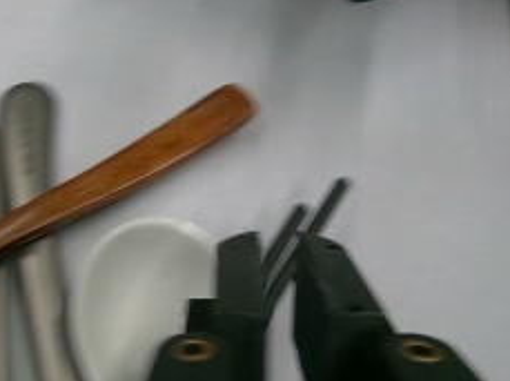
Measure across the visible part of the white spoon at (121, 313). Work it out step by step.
Physical size ≈ 4.4 cm
Edges: (85, 363), (188, 223)
Size in pixels = √((188 − 85)² + (363 − 223)²) = 174 px
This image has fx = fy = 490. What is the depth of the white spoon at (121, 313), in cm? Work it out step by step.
Distance from the camera = focal length × physical size / size in pixels = 490 × 4.4 / 174 = 12.4 cm
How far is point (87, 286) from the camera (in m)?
0.13
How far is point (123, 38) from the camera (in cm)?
18.4
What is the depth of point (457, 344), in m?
0.14
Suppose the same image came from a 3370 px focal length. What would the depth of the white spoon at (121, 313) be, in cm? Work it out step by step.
Distance from the camera = focal length × physical size / size in pixels = 3370 × 4.4 / 174 = 85.2 cm
